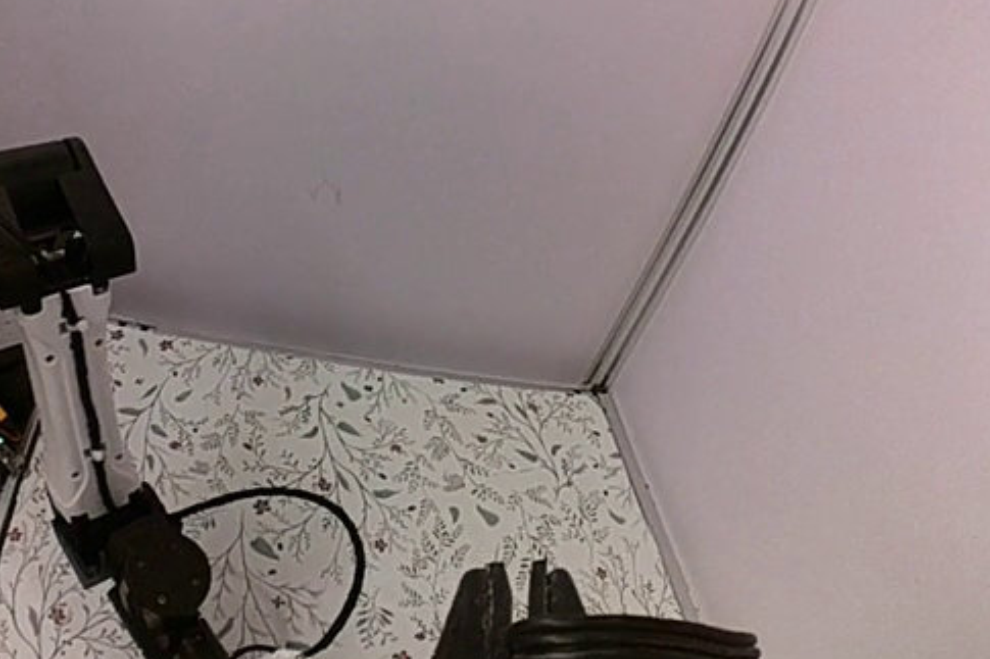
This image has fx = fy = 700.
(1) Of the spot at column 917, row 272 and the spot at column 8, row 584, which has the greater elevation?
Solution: the spot at column 917, row 272
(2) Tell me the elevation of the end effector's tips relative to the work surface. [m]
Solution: about 0.517 m
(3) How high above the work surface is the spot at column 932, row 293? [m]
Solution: about 0.441 m
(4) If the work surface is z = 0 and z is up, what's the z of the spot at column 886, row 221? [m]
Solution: about 0.458 m
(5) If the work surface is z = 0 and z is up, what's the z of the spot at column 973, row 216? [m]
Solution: about 0.517 m
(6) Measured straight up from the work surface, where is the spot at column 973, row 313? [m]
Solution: about 0.455 m
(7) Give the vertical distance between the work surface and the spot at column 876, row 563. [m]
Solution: about 0.236 m
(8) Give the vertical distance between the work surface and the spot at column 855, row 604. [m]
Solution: about 0.195 m
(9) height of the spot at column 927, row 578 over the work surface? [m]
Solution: about 0.274 m
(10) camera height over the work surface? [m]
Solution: about 0.604 m
